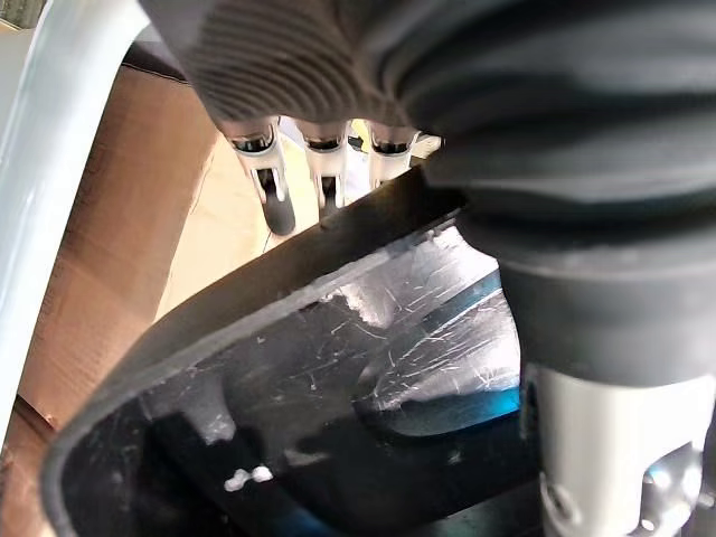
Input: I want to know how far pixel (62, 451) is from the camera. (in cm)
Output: 6.9 cm
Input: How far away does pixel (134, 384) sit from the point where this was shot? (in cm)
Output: 6.7 cm
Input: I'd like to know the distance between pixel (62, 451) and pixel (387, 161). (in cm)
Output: 12.2 cm
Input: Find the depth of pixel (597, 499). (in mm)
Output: 68 mm
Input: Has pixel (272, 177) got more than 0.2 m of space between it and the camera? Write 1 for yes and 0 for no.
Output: 0
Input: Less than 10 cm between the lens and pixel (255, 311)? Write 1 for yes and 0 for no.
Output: 1
